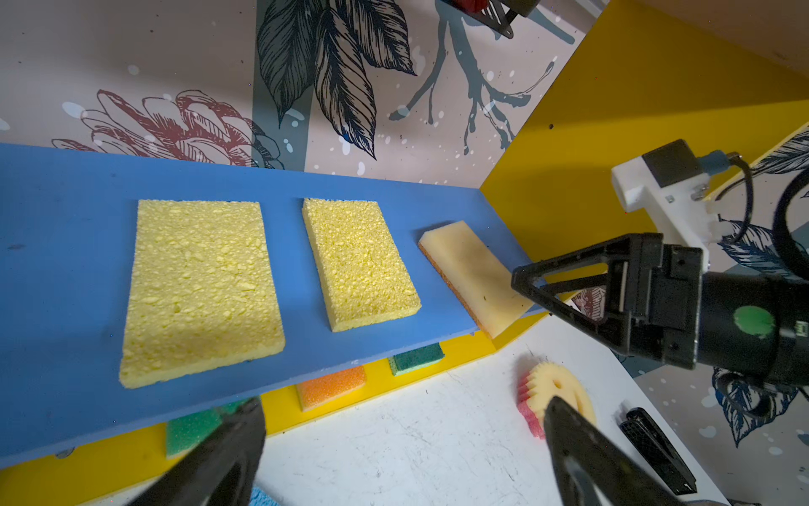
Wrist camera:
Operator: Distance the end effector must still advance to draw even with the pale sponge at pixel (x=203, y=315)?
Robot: 0.075 m.
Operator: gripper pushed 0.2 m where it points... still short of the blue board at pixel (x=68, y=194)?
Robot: No.
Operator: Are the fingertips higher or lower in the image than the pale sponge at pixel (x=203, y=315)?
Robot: Lower.
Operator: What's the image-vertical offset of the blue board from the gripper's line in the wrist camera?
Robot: 0.030 m up.
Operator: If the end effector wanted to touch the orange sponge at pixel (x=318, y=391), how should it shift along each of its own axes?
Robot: 0.083 m to the left, 0.164 m down and 0.136 m forward.
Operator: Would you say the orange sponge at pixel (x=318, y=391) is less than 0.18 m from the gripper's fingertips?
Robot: No.
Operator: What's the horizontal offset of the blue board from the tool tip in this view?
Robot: 0.228 m to the left.
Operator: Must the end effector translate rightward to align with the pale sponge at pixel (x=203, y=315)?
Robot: No.
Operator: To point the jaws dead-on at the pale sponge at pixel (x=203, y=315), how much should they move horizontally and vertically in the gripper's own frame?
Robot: 0.117 m to the left and 0.022 m down.
